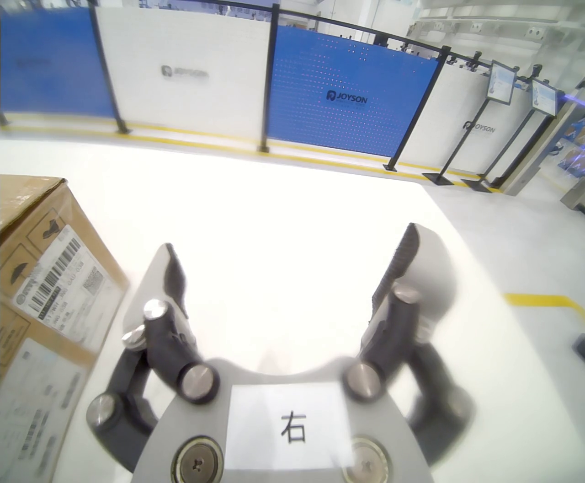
### Which one is less deep in the scene, the surface at (355, 302) or the surface at (69, 42)?
surface at (355, 302)

### Find the distance between the surface at (522, 156) and the camera. (in feet) Number only.
7.6

### how far is it the surface at (69, 42) to the surface at (135, 123)
(in feet) Number only.
2.7

### How far does the surface at (266, 140) lie from the point of view of this shot in feet? Number only.
7.6

### From where this photo was taken, how far away is the surface at (135, 123) in feet? Number only.
7.4

### Check whether the distance from the camera to the surface at (137, 114) exceeds 5 feet. Yes or no?
yes

### the depth at the surface at (463, 144) in feet? Number only.
7.6

### Could you tell me how far apart the surface at (355, 302) and the surface at (522, 156) really are in feet? Number only.
11.3

